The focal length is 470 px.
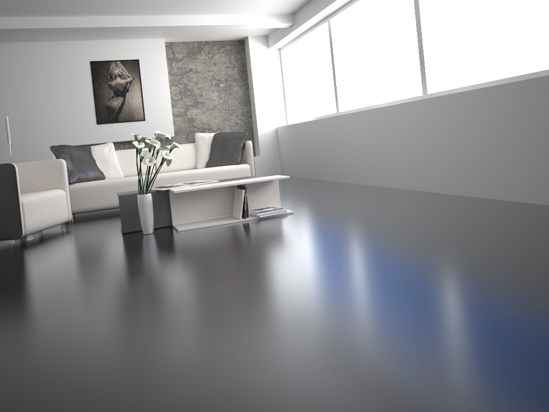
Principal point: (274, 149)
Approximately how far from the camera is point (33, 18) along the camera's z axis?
6000 mm

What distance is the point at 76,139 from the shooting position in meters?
7.36

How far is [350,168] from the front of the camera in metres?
5.89

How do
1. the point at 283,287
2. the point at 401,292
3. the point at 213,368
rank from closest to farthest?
the point at 213,368 → the point at 401,292 → the point at 283,287

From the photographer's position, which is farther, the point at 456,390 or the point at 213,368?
the point at 213,368

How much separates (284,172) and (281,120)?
0.93m

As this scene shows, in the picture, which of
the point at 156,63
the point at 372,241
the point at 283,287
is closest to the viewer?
the point at 283,287

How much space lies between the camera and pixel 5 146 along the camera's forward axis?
705 centimetres

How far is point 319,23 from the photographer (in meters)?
6.78

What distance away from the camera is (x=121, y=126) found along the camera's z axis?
7.58 m

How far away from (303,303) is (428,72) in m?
3.46

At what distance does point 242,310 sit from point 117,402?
63 cm

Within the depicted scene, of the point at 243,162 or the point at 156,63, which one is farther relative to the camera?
the point at 156,63

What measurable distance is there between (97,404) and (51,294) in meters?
1.21

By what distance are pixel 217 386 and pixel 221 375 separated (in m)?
0.06

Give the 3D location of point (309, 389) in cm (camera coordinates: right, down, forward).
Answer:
(9, 59, 116)

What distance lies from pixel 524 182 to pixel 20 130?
267 inches

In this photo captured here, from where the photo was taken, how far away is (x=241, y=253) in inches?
106

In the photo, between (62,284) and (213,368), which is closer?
(213,368)

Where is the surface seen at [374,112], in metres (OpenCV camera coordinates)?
(1.11, -0.40, 5.22)

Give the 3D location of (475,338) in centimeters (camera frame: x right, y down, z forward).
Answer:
(57, 54, 135)

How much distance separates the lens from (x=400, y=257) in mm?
2271

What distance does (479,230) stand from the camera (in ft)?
8.77
